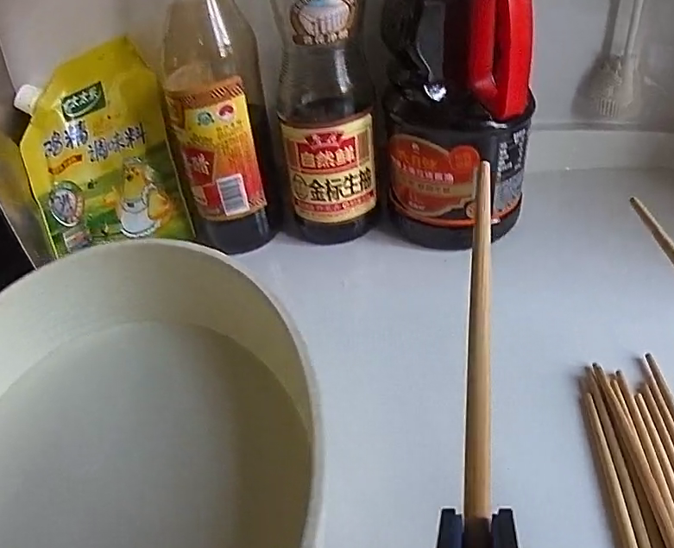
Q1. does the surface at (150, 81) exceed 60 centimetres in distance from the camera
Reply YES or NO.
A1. NO

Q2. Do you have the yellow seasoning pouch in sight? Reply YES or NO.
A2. YES

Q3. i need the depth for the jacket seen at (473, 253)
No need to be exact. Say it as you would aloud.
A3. Not in this picture

